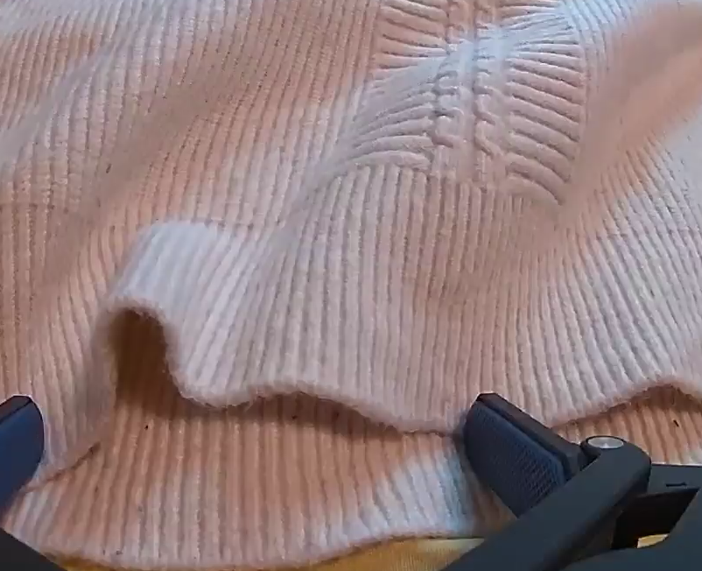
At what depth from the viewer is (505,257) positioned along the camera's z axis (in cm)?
17.4

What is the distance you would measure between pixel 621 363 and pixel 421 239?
2.44 inches

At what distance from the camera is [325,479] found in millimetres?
140

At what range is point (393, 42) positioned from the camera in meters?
0.232

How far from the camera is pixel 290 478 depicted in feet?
0.455

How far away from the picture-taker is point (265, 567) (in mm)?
120

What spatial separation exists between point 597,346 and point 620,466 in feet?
0.256

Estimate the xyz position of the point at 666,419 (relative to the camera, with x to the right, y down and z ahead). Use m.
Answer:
(0.083, 0.035, 0.155)

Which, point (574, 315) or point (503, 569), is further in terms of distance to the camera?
point (574, 315)

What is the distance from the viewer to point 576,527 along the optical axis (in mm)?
77

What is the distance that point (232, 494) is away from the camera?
0.443ft

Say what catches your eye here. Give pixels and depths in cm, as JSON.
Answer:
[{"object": "pale pink ribbed knit sweater", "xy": [264, 157], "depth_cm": 19.0}]

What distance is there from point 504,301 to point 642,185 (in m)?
0.083

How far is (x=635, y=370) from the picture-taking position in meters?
0.158

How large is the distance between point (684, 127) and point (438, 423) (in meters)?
0.184

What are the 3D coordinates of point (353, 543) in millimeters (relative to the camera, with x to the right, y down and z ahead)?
(2, 51, 124)

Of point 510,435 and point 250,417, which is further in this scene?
point 250,417

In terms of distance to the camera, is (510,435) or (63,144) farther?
(63,144)
